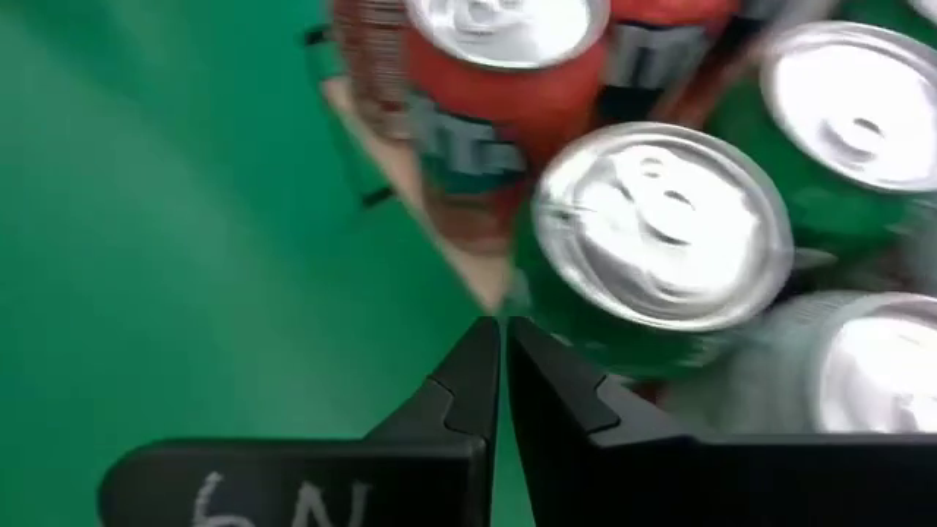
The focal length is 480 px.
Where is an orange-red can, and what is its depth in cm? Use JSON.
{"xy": [505, 56], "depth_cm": 12.6}
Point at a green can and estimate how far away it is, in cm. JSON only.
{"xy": [830, 117], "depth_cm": 11.9}
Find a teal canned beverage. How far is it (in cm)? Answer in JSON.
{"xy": [655, 255], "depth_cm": 10.4}
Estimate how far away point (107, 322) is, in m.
0.369
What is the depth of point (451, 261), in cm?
24.2
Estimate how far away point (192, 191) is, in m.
0.413
